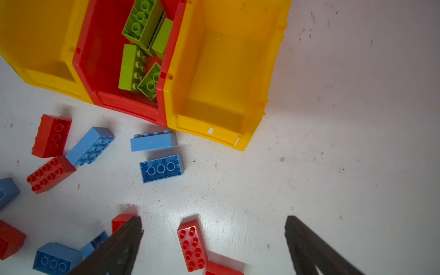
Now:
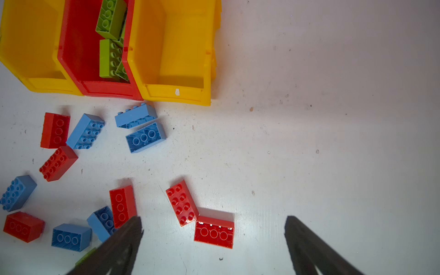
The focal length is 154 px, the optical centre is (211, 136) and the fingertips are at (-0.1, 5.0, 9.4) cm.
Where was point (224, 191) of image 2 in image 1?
[238, 239]
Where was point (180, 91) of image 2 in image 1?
[214, 130]
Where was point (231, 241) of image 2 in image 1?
out of view
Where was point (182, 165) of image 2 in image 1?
[197, 203]
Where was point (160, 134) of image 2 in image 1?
[180, 169]
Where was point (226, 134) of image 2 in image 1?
[250, 180]
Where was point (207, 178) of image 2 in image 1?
[222, 222]
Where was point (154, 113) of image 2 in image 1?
[175, 141]
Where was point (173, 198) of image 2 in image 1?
[184, 241]
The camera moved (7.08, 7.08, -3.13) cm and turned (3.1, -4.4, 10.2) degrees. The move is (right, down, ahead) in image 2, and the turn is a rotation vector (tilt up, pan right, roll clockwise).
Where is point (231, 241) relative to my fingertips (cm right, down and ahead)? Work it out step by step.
Match in image 1: out of view, so can't triangulate
Depth: about 24.9 cm
Right of the camera: about 3.1 cm
Down from the camera: about 15.9 cm
From the fingertips = (right, down, depth) - fingertips = (3.1, 15.9, 24.9) - (-0.1, 5.0, 9.4) = (3.2, 10.9, 15.5) cm
Between the fingers? no
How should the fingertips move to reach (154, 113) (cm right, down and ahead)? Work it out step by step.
Match in image 1: (175, 141)
Lens distortion: small
With the camera's turn undone = (175, 141) rotated by (-3.1, 4.4, -10.2) degrees = (189, 154)
Shift in y = 154 - 113 = 41 px
Pixels from centre = 154 - 136 = 18 px
Depth = (focal length * move down - pixels from centre * move ahead) / shift = (154 * 7.08 - 18 * (-3.13)) / 41 = (1090.32 - (-56.34)) / 41 = 1146.66 / 41 = 28.0 cm
Right of the camera: about -10.5 cm
Down from the camera: about -3.9 cm
From the fingertips = (right, down, depth) - fingertips = (-10.5, -3.9, 28.0) - (-0.1, 5.0, 9.4) = (-10.4, -8.9, 18.6) cm
Between the fingers? no
